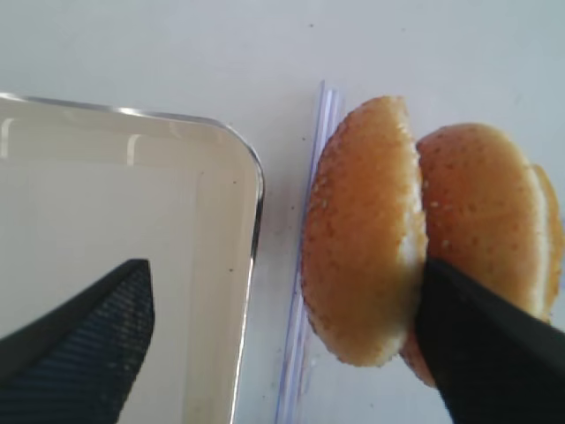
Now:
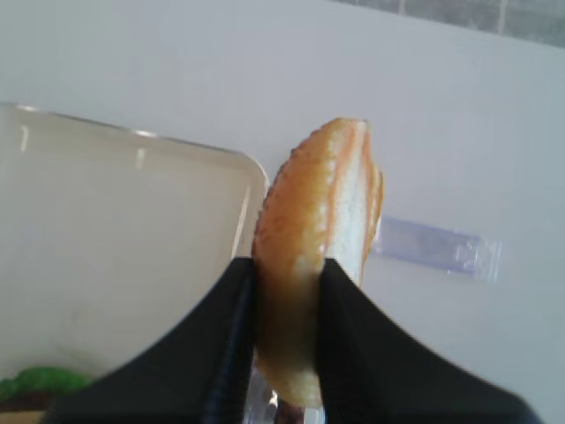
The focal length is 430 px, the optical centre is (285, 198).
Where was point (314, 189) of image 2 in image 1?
moved
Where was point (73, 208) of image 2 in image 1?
out of view
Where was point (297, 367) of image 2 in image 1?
moved
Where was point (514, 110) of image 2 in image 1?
out of view
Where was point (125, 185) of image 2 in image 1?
[17, 189]
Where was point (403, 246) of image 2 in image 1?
hidden
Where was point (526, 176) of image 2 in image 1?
out of view
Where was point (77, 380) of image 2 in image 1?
out of view
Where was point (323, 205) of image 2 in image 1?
moved
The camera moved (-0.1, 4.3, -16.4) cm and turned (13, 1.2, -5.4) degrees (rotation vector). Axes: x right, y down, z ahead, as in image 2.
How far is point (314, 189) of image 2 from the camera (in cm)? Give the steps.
In image 1: it moved, so can't triangulate
Depth by eye ~ 11.9 cm
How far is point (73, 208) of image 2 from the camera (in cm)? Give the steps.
In image 1: out of view, so can't triangulate
Depth by eye ~ 37.1 cm
